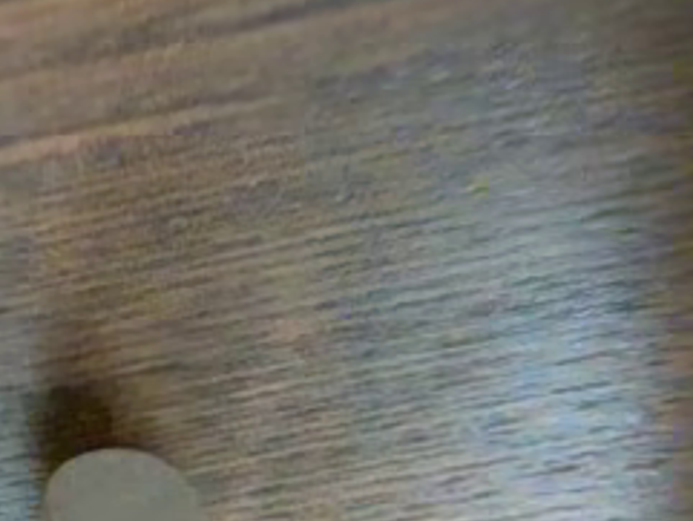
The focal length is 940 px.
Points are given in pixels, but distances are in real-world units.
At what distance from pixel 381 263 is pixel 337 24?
0.024 meters

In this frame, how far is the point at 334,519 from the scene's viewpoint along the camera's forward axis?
106 millimetres

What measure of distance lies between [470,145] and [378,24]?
0.048 ft

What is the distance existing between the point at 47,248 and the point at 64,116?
1.3 cm

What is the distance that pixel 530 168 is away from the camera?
0.092 meters

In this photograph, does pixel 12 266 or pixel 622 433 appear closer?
pixel 12 266

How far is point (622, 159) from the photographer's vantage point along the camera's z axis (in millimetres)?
94

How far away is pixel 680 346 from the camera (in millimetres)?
104

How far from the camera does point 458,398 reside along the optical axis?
0.335 ft

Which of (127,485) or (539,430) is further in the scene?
(539,430)

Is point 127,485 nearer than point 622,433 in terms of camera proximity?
Yes

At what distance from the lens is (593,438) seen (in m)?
0.108

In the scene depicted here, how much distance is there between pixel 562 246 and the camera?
3.81 inches

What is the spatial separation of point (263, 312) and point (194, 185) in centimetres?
1.5

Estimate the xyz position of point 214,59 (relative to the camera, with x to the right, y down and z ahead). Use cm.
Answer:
(-1.2, -1.8, 8.2)

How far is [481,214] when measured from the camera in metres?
0.093

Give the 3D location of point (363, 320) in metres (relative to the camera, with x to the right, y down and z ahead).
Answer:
(0.001, 0.006, 0.096)

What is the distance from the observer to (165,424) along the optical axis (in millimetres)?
96

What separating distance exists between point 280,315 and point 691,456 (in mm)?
49

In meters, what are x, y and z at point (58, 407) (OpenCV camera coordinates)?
(-0.030, 0.015, 0.093)

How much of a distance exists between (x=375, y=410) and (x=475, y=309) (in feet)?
0.048
